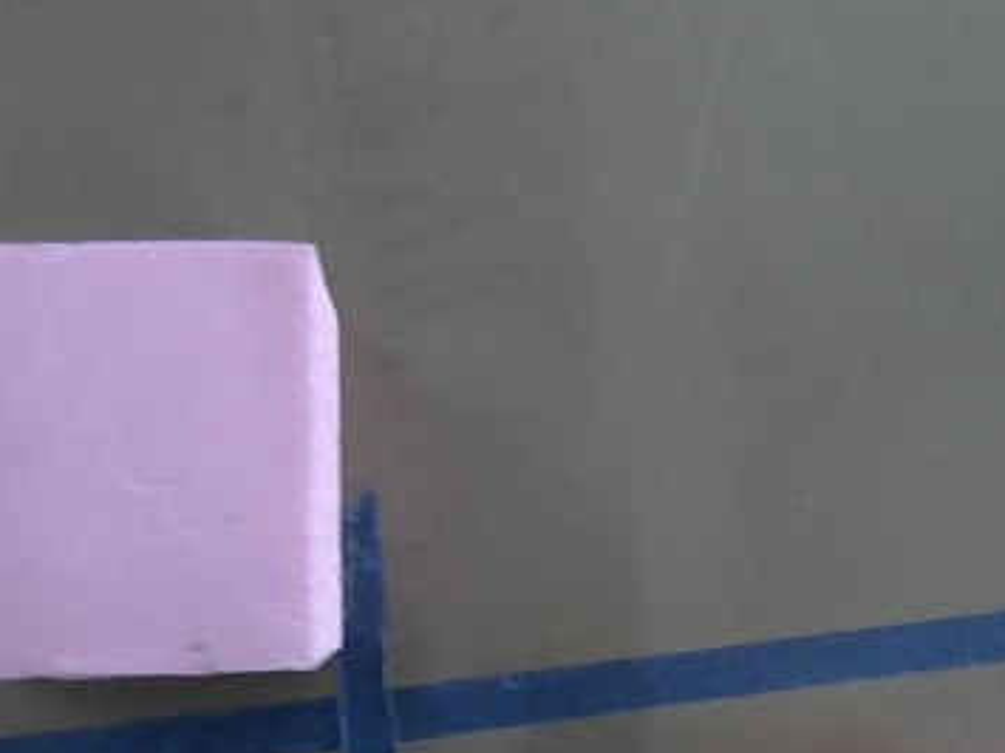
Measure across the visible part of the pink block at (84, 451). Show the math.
Physical size ≈ 5.8 cm
Edge pixels: (84, 244), (84, 675)
Size in pixels = 675 - 244 = 431 px
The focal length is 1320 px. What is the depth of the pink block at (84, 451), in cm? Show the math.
Distance = focal length · physical size / size in pixels = 1320 · 5.8 / 431 = 17.8 cm
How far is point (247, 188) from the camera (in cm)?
24.1
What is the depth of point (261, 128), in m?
0.243
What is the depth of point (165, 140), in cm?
24.0
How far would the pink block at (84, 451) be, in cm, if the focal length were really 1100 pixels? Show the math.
Distance = focal length · physical size / size in pixels = 1100 · 5.8 / 431 = 14.8 cm
